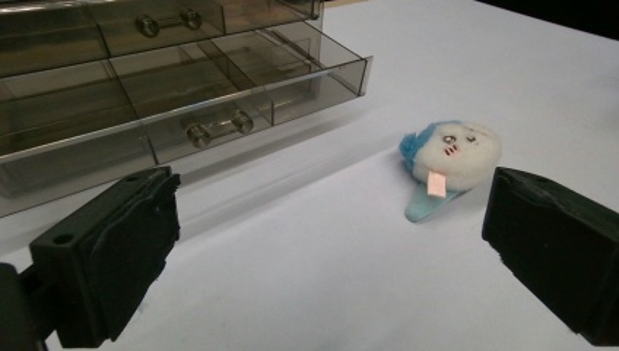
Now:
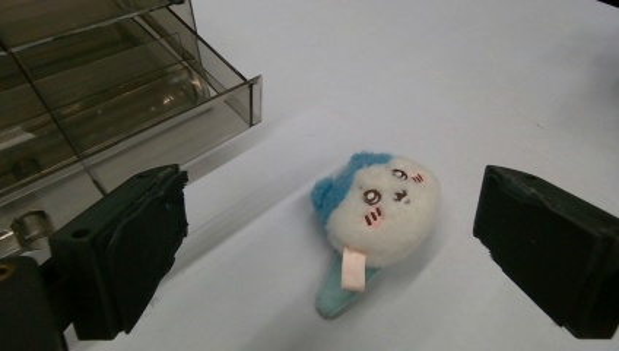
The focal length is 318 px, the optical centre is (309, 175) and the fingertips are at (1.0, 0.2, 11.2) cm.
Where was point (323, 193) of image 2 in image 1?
[411, 140]
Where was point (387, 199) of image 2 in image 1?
[461, 141]
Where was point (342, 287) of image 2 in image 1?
[428, 194]
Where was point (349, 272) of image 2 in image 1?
[433, 185]
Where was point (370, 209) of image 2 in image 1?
[449, 146]
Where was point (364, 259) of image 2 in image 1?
[444, 179]
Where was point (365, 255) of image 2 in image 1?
[445, 176]
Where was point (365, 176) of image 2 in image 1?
[444, 128]
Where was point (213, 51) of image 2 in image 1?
[333, 41]
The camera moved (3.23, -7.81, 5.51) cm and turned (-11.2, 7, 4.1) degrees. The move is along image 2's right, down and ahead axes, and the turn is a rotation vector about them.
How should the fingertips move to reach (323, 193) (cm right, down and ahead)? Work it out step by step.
Match in image 1: (411, 140)
Lens distortion: small
Without the rotation = (411, 140) rotated by (11.2, -7, -4.1) degrees = (368, 71)
Disparity in y = 71 - 193 = -122 px
Pixels from centre = 71 - 175 = -104 px
Depth = (focal length × move down - pixels from centre × move ahead) / disparity = (318 × (-7.81) - (-104) × 5.51) / (-122) = (-2483.58 - (-573.04)) / (-122) = -1910.54 / (-122) = 15.7 cm
Right of the camera = (x - centre x) × depth / focal length = (323 - 309) × 15.7 / 318 = 0.7 cm
Down from the camera = (y - centre y) × depth / focal length = (193 - 175) × 15.7 / 318 = 0.9 cm
Offset = (right, down, depth) - fingertips = (0.7, 0.9, 15.7) - (1.0, 0.2, 11.2) = (-0.3, 0.7, 4.5) cm
Between the fingers? no
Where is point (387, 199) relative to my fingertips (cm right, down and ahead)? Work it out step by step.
Match in image 1: (461, 141)
Lens distortion: small
Without the rotation = (461, 141) rotated by (11.2, -7, -4.1) degrees = (416, 70)
Disparity in y = 70 - 199 = -129 px
Pixels from centre = 70 - 175 = -105 px
Depth = (focal length × move down - pixels from centre × move ahead) / disparity = (318 × (-7.81) - (-105) × 5.51) / (-129) = (-2483.58 - (-578.55)) / (-129) = -1905.03 / (-129) = 14.8 cm
Right of the camera = (x - centre x) × depth / focal length = (387 - 309) × 14.8 / 318 = 3.6 cm
Down from the camera = (y - centre y) × depth / focal length = (199 - 175) × 14.8 / 318 = 1.1 cm
Offset = (right, down, depth) - fingertips = (3.6, 1.1, 14.8) - (1.0, 0.2, 11.2) = (2.6, 0.9, 3.6) cm
Between the fingers? no
